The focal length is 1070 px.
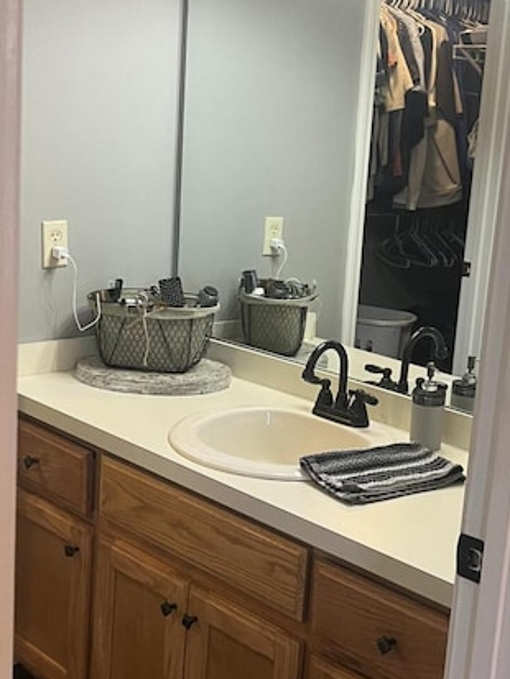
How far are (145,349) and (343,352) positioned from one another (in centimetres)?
56

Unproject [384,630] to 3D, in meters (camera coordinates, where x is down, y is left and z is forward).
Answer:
(0.49, -0.22, 1.77)

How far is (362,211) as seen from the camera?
2.56 metres

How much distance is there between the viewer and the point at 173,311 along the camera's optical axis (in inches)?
106

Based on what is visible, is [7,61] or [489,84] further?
[489,84]

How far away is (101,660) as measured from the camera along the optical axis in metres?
2.42

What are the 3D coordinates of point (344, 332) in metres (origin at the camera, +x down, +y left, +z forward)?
(-0.02, -0.22, 2.62)

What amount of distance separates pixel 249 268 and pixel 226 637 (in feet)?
3.55

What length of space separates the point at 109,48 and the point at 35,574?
1.33 metres

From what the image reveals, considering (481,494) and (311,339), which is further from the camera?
(311,339)

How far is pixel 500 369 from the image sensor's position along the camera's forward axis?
1.28 m

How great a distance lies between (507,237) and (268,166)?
157cm

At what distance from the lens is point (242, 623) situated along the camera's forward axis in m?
2.04

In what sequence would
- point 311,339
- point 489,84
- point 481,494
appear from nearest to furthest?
point 481,494 → point 489,84 → point 311,339

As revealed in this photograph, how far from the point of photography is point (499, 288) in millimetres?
1281

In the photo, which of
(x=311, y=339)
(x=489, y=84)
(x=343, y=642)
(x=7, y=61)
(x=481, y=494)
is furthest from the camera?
(x=311, y=339)

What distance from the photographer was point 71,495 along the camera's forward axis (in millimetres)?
2432

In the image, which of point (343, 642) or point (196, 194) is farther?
point (196, 194)

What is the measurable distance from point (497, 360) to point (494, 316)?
54 millimetres

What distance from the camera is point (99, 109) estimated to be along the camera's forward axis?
2.76 m

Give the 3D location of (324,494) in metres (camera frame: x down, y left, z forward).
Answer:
(0.29, -0.13, 1.99)

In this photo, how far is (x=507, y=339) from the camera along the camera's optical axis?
1272mm

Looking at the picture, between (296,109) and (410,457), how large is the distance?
1.01 m
